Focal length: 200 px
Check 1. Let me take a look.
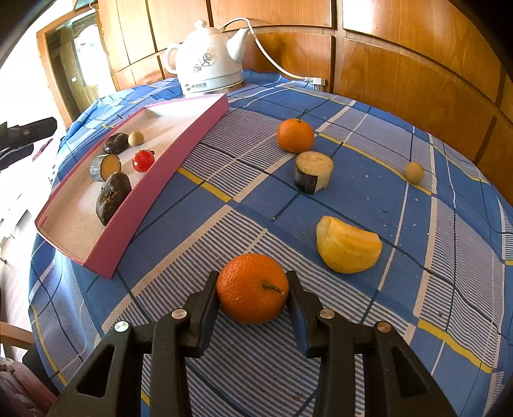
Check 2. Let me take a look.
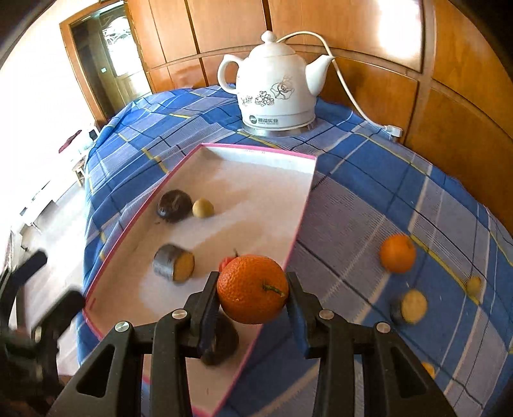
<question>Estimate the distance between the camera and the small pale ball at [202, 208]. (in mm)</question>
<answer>Approx. 222 mm</answer>
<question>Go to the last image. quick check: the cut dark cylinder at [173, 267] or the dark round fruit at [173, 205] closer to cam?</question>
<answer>The cut dark cylinder</answer>
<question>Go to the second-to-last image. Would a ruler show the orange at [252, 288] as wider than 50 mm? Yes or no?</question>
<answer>No</answer>
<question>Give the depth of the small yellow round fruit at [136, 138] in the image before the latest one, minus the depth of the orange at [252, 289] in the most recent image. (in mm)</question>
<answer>141 mm</answer>
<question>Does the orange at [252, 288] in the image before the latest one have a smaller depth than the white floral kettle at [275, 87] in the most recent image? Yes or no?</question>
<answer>Yes</answer>
